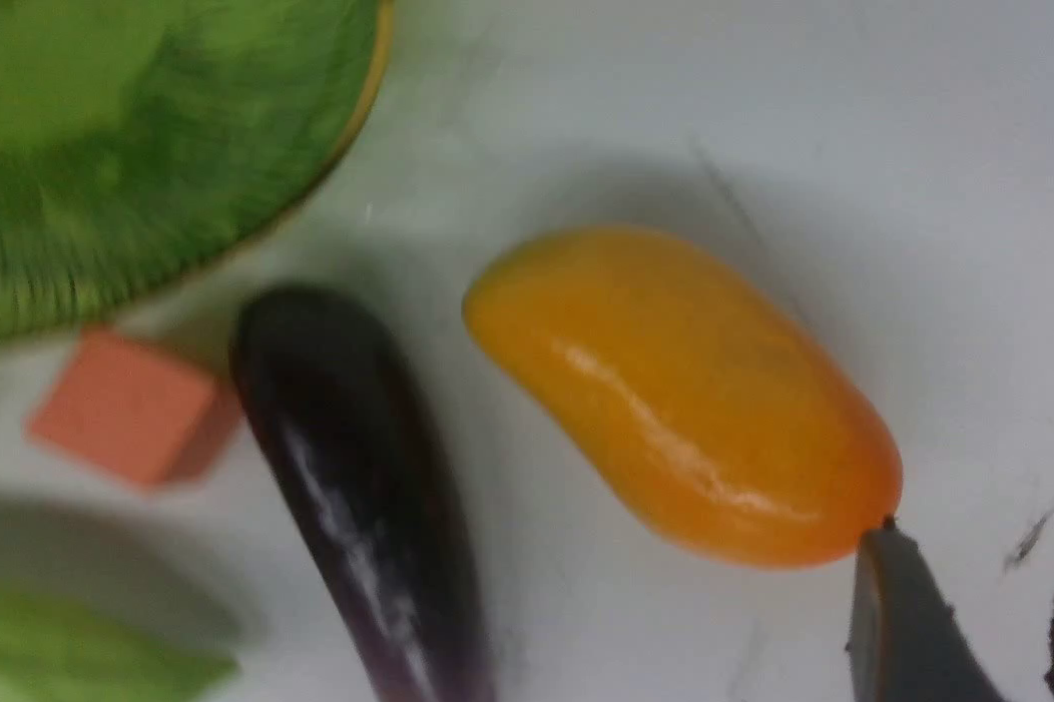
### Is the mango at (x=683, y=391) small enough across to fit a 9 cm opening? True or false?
True.

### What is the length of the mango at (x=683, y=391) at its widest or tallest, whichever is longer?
11.0 cm.

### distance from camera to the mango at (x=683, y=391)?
21.9 cm.

